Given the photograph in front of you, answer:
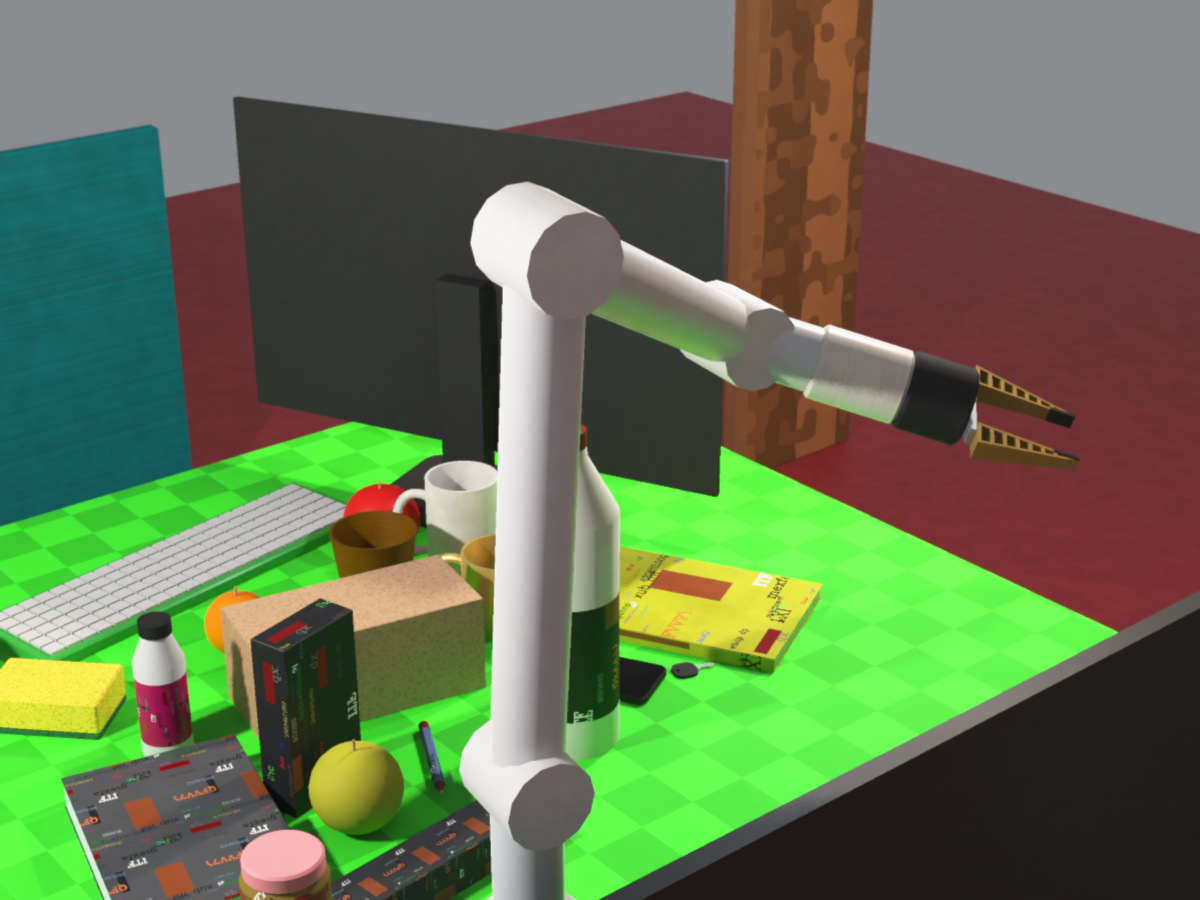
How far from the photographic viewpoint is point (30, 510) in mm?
3912

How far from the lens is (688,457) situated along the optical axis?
80.99 inches

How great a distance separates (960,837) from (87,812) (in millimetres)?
740

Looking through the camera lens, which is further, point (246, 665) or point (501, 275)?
point (246, 665)

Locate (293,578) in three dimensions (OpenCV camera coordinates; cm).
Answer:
(-33.1, 13.9, 204.6)

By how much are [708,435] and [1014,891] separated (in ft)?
1.940

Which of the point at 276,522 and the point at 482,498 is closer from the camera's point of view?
the point at 482,498

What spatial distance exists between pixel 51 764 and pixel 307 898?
46.8 centimetres

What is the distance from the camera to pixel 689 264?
1968 mm

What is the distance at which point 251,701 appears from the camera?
175.2 cm

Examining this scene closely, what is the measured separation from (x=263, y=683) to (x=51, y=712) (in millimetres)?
270

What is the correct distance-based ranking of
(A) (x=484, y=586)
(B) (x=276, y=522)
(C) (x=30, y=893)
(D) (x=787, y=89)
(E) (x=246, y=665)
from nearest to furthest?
(C) (x=30, y=893) → (E) (x=246, y=665) → (A) (x=484, y=586) → (B) (x=276, y=522) → (D) (x=787, y=89)

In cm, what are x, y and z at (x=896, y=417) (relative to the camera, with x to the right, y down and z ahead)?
(24.7, -2.7, 157.3)

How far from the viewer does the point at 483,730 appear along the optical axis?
4.644 ft

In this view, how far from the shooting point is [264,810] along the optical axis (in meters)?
1.604

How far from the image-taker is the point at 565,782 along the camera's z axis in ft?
4.516

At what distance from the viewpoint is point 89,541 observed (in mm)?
2127
